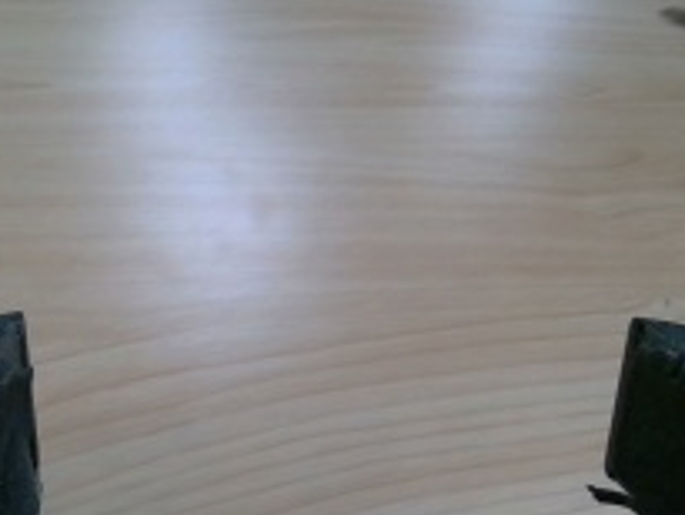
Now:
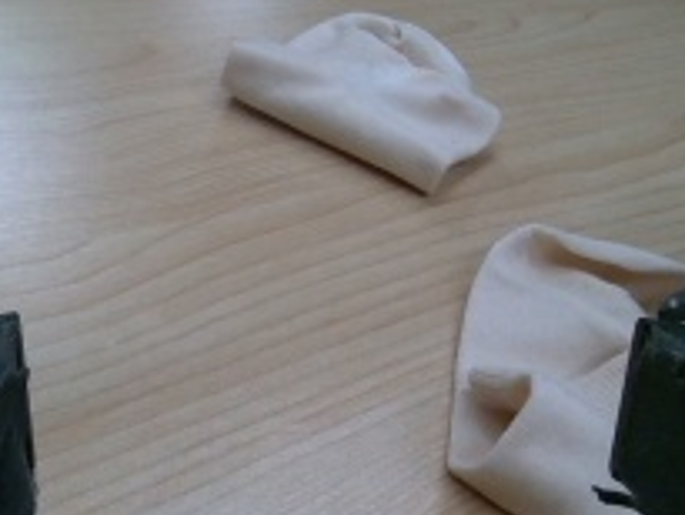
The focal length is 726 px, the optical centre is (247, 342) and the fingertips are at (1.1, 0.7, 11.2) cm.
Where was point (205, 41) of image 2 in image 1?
[677, 150]
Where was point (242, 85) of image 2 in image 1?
out of view
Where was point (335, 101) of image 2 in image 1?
out of view
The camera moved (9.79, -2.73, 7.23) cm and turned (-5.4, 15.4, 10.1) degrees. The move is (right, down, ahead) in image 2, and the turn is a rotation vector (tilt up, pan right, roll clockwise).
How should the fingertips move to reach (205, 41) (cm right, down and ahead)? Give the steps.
Match in image 1: (677, 150)
Lens distortion: small
Corrected for the turn = (677, 150) rotated by (5.4, -15.4, -10.1) degrees = (413, 48)
Shift in x = 413 − 205 = 208 px
Pixels from centre = 413 − 247 = 166 px
Depth = (focal length × move right − pixels from centre × move ahead) / shift = (726 × 9.79 − 166 × 7.23) / 208 = (7107.54 − 1200.18) / 208 = 5907.36 / 208 = 28.4 cm
Right of the camera = (x − centre x) × depth / focal length = (205 − 247) × 28.4 / 726 = -1.6 cm
Down from the camera = (y − centre y) × depth / focal length = (41 − 342) × 28.4 / 726 = -11.8 cm
Offset = (right, down, depth) − fingertips = (-1.6, -11.8, 28.4) − (1.1, 0.7, 11.2) = (-2.7, -12.5, 17.2) cm
Between the fingers? no
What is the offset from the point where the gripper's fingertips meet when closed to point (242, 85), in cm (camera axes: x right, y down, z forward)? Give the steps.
Match in image 1: out of view, so can't triangulate
Depth by eye ≈ 24.0 cm
Right of the camera = (x − centre x) × depth / focal length = (242 − 247) × 24.0 / 726 = -0.2 cm
Down from the camera = (y − centre y) × depth / focal length = (85 − 342) × 24.0 / 726 = -8.5 cm
Offset = (right, down, depth) − fingertips = (-0.2, -8.5, 24.0) − (1.1, 0.7, 11.2) = (-1.3, -9.2, 12.8) cm
Between the fingers? no
